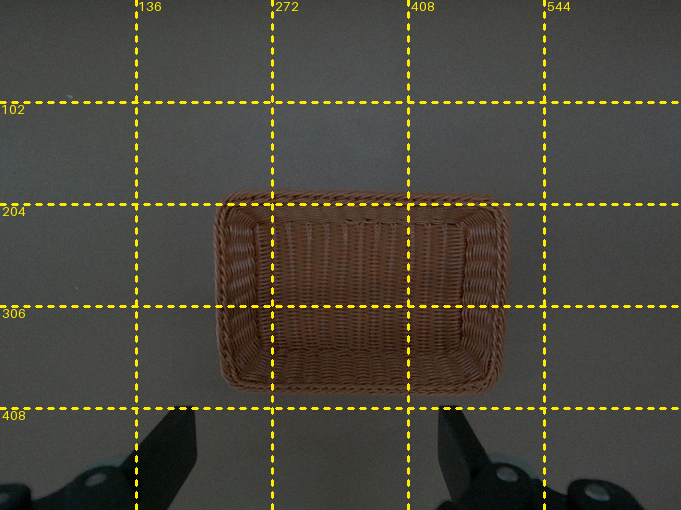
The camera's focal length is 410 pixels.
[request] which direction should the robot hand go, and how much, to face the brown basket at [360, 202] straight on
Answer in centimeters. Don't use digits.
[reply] Three centimetres to the right, then ten centimetres up
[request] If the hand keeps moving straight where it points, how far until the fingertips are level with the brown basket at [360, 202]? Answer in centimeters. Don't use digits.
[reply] Thirty-two centimetres
